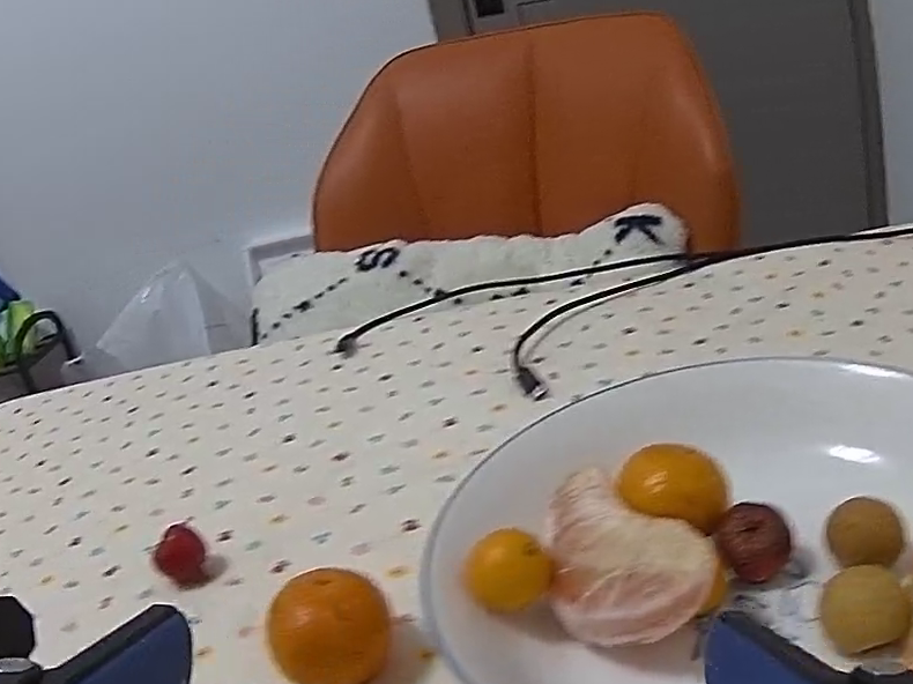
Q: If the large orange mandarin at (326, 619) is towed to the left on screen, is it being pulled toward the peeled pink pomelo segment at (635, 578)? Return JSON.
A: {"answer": "no"}
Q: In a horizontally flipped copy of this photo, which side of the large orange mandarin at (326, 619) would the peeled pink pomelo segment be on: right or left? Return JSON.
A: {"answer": "left"}
